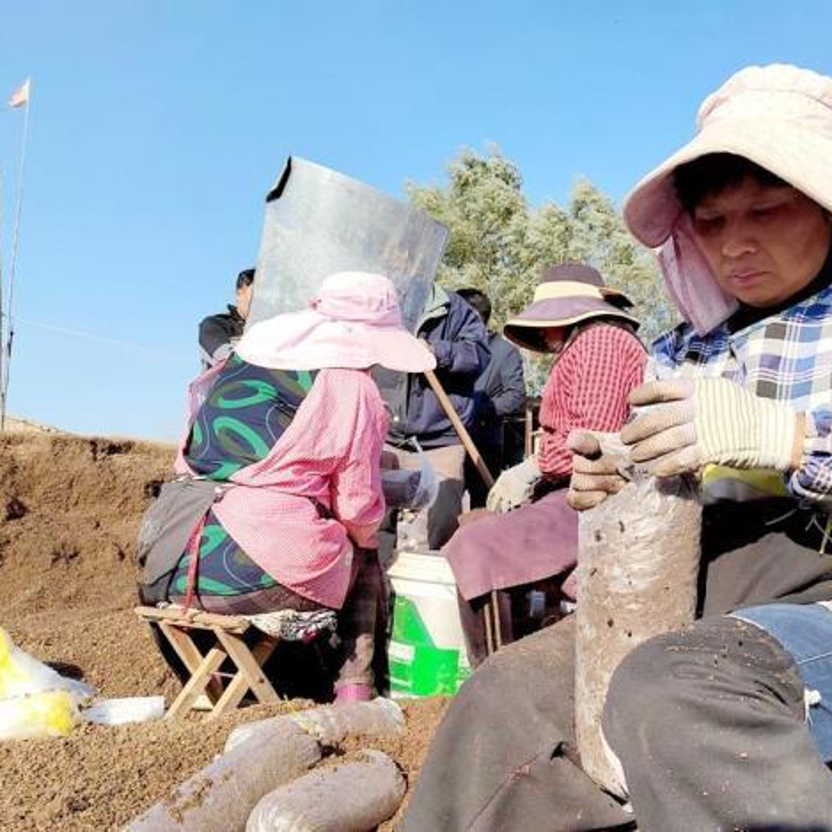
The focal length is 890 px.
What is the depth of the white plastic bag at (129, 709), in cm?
349.8
